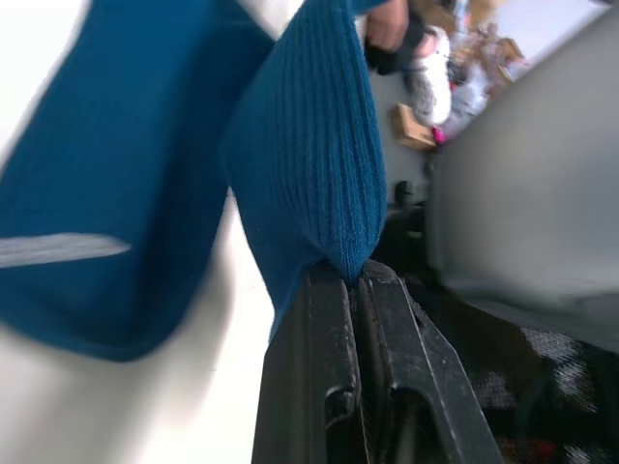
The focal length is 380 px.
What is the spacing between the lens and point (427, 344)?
6.3 cm

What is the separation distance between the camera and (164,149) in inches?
5.59

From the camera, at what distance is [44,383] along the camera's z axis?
105mm

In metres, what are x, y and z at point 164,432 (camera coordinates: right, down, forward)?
(-0.047, 0.065, 0.122)

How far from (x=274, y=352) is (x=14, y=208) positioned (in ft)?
0.326

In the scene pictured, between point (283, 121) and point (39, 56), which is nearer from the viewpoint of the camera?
point (283, 121)

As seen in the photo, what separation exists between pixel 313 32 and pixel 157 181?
0.263 feet

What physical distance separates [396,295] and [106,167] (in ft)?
0.357

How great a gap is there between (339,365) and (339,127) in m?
0.044

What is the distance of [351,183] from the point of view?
0.075 m

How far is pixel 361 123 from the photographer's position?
7.4 cm

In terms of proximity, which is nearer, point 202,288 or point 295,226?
point 295,226

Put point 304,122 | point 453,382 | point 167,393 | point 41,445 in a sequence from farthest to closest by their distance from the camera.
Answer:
point 167,393, point 41,445, point 304,122, point 453,382

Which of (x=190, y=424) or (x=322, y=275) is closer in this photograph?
(x=322, y=275)

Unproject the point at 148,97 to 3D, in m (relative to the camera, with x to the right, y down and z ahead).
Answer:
(-0.063, -0.053, 0.148)

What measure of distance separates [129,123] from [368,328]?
0.119 m

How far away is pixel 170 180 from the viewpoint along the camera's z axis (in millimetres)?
139

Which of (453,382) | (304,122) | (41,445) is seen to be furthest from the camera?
(41,445)

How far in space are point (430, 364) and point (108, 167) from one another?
0.119 m

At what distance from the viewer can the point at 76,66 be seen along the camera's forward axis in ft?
0.469

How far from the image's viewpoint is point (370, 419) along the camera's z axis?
2.40 inches

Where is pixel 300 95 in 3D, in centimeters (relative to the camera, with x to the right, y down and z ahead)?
(-0.2, -2.9, 8.1)

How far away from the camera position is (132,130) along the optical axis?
5.41 inches
